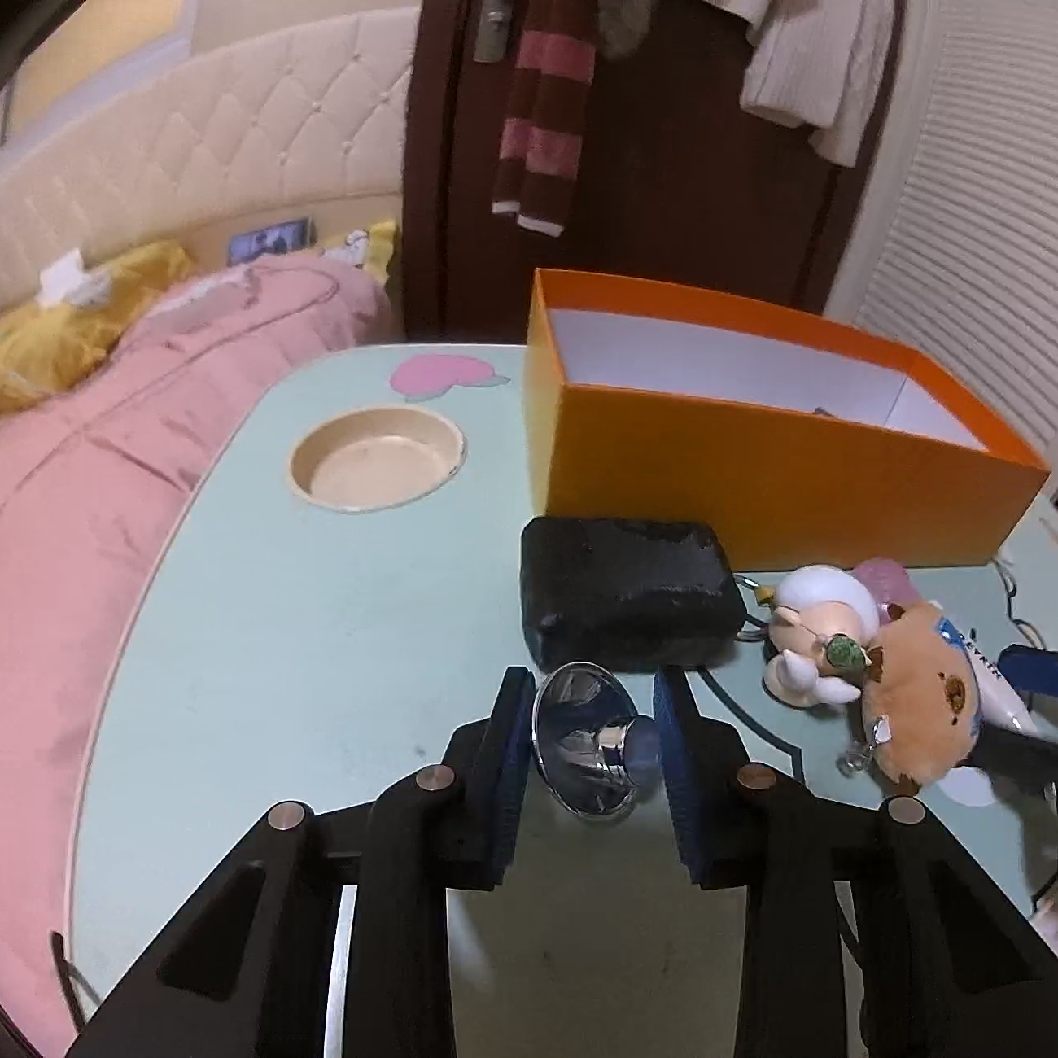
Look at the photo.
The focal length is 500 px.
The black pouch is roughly 5.8 cm across.
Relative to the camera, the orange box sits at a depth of 13.1 cm.
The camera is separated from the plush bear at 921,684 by 10.9 cm.
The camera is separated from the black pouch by 12.3 cm.
